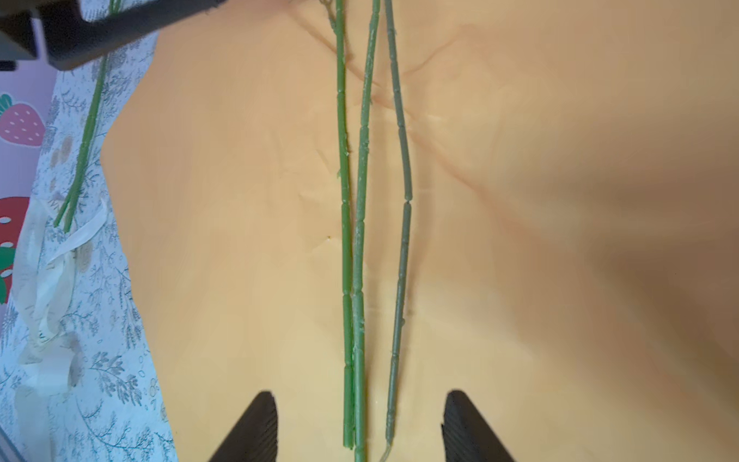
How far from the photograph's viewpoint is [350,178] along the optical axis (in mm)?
222

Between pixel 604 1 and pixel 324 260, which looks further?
pixel 324 260

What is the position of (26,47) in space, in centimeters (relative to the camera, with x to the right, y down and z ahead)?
(-13.6, -6.8, 13.7)

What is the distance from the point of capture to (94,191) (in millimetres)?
426

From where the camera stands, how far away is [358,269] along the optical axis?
20.7cm

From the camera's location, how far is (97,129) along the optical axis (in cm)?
44.5

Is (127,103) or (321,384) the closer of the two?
(321,384)

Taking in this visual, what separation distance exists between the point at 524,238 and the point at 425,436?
100 millimetres

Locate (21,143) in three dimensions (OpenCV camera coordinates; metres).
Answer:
(-0.580, -0.137, 0.587)

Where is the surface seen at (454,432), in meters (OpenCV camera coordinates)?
(0.020, 0.043, 0.088)

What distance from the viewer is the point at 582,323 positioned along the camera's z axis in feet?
0.500

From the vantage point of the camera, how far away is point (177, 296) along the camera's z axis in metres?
0.308

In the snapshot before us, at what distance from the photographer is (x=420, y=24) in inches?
8.15

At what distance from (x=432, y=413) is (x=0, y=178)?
0.754m

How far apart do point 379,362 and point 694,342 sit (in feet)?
0.427

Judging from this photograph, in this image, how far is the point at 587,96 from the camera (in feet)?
0.519

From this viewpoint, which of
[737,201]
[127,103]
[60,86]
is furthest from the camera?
[60,86]

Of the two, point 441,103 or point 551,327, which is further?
point 441,103

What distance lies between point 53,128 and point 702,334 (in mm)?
750

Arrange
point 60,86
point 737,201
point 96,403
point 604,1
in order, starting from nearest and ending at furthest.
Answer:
point 737,201 → point 604,1 → point 96,403 → point 60,86

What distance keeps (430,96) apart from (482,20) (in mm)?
44

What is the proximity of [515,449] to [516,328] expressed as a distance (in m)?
0.046

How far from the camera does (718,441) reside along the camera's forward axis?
5.08 inches
